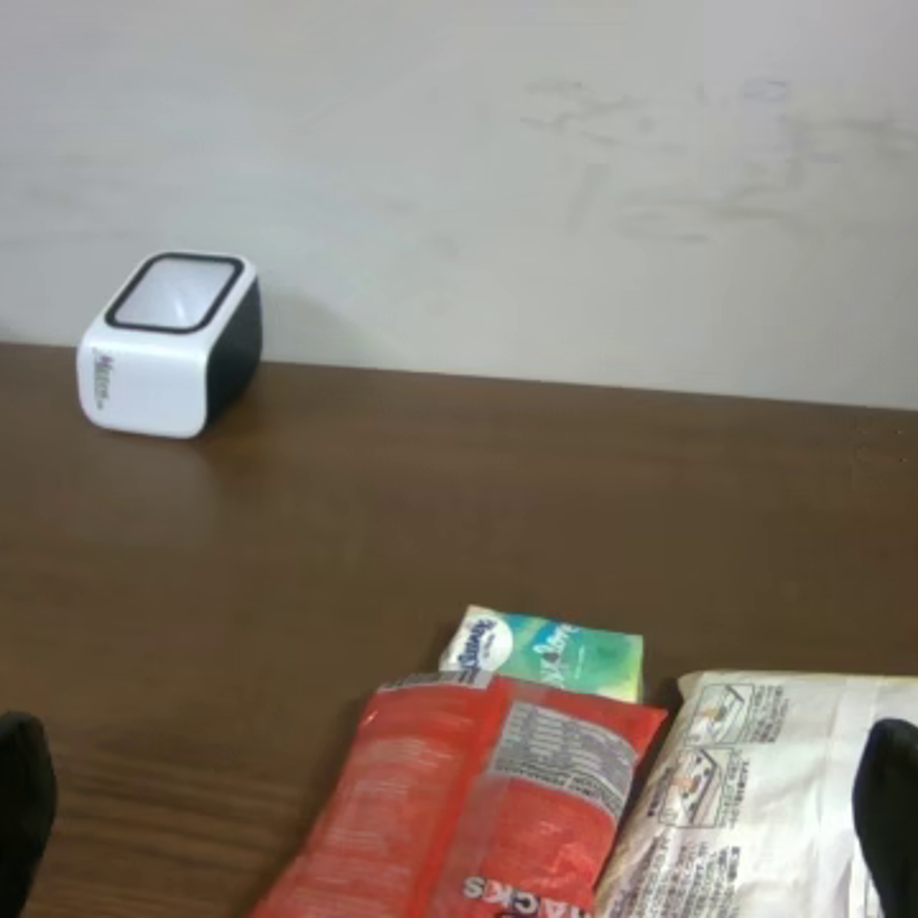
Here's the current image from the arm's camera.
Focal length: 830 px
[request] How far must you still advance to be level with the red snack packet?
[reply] 10.1 centimeters.
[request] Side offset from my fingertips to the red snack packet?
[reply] Right 0.4 centimeters.
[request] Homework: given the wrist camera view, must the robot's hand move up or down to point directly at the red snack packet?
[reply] Down.
